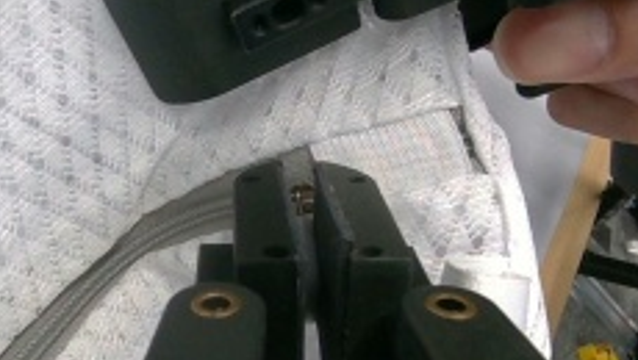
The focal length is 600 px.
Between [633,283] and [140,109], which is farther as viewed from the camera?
[633,283]

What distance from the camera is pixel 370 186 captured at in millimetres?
104

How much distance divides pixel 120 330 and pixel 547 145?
19.9 cm

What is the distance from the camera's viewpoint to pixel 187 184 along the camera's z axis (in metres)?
0.134

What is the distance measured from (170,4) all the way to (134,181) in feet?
0.165

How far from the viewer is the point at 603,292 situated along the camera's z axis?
1462mm

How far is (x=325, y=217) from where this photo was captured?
98 mm

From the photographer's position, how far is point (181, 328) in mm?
69

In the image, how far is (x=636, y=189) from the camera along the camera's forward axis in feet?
0.572

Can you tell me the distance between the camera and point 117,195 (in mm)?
127

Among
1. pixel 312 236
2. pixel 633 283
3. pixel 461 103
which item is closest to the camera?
pixel 312 236

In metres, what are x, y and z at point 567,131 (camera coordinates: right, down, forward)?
(0.106, -0.020, 0.274)

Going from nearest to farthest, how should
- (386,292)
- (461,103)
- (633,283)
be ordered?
(386,292) < (461,103) < (633,283)

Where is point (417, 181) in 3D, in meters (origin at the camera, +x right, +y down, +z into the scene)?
(0.022, 0.001, 0.143)

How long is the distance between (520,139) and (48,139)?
0.611ft

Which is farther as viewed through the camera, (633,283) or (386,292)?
(633,283)

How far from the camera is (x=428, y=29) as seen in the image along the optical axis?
5.31 inches

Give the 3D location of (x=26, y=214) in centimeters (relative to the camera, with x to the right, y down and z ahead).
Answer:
(-5.9, 0.7, 11.6)

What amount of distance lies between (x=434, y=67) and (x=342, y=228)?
6.4 centimetres

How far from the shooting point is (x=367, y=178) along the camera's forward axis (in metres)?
0.107

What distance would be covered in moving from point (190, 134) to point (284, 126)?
0.068ft

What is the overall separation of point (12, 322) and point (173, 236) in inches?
1.46
